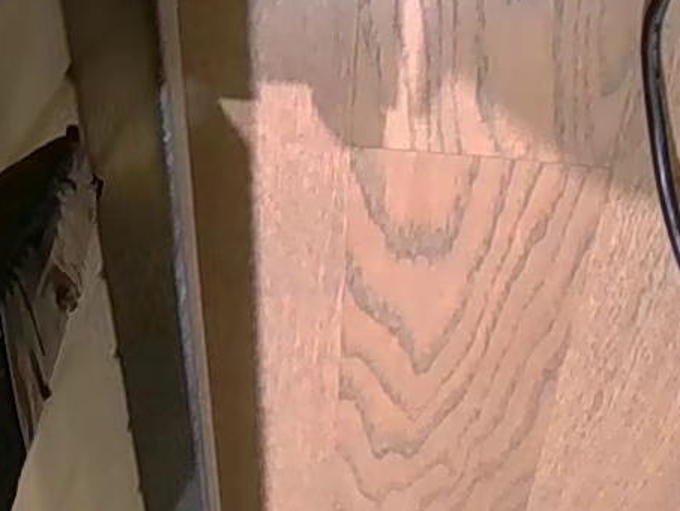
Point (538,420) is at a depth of 58 cm.
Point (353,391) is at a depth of 58 cm.
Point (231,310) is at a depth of 55 cm.
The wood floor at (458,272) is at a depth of 52 cm.
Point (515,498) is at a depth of 63 cm.
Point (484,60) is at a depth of 44 cm.
